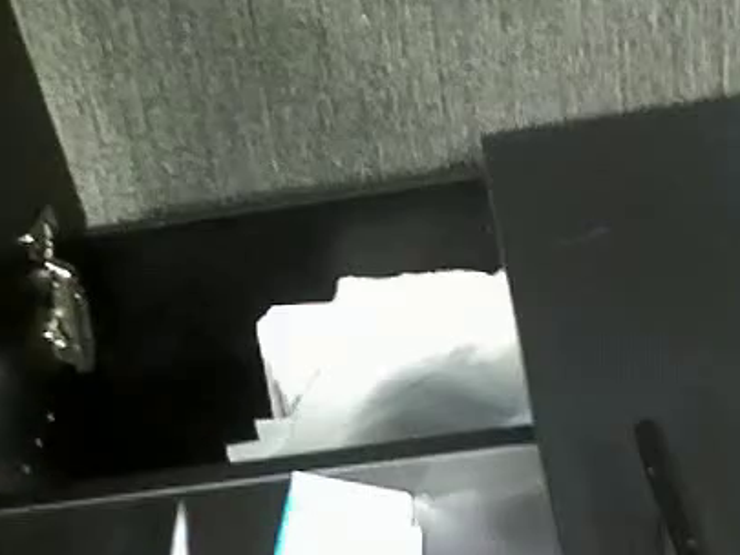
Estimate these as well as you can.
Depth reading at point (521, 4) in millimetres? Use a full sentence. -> The depth of point (521, 4) is 1073 mm.
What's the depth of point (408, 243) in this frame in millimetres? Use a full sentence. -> Point (408, 243) sits 1003 mm from the camera.
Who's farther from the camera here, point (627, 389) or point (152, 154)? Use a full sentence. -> Of the two, point (627, 389) and point (152, 154), the farther is point (152, 154).
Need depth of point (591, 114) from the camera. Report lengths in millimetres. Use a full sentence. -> Measured from the camera, point (591, 114) is 1105 mm away.
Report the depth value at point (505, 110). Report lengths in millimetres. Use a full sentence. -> The photo places point (505, 110) at a depth of 1106 mm.
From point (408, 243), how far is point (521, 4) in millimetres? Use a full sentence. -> The straight-line distance between point (408, 243) and point (521, 4) is 218 mm.
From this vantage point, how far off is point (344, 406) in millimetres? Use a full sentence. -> The camera depth at point (344, 406) is 998 mm.
